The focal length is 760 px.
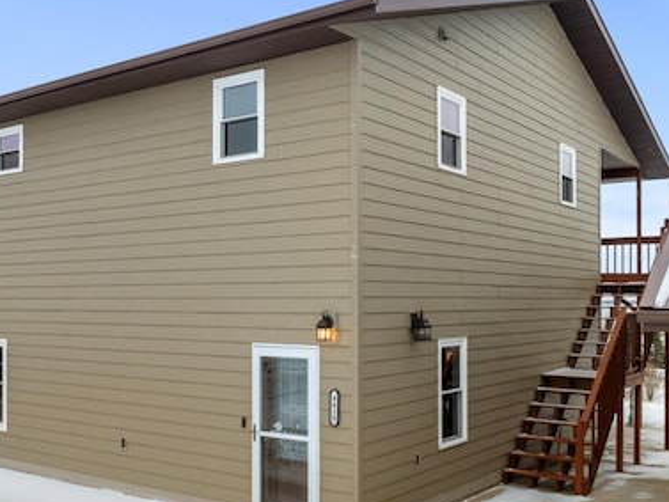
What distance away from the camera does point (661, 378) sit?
2305 cm

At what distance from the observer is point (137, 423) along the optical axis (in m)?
9.10

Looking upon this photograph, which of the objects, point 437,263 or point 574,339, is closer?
point 437,263

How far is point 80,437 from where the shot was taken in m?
9.71

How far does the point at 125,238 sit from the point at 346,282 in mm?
3407

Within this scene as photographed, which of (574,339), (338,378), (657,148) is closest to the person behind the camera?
(338,378)

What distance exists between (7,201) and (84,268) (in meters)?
1.99

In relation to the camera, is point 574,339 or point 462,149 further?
point 574,339

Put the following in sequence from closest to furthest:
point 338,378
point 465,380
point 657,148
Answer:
1. point 338,378
2. point 465,380
3. point 657,148

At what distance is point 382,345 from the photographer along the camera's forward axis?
7.64 m

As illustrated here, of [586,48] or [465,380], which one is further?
[586,48]

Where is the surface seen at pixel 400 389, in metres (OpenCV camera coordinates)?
(0.68, 1.45, 7.96)

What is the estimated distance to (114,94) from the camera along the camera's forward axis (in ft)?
31.1

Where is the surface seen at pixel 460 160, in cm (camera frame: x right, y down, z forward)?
(150, -108, 922)

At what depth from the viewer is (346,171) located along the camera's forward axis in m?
7.36

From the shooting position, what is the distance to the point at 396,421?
25.9ft

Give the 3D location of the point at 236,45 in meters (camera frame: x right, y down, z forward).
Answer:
(-0.98, -2.05, 7.62)

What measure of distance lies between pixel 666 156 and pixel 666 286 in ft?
35.3

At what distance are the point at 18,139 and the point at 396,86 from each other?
5841 millimetres

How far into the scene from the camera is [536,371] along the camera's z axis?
1107 centimetres

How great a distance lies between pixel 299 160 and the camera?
25.3ft

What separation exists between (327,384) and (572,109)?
723cm

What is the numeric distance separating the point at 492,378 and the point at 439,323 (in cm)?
168
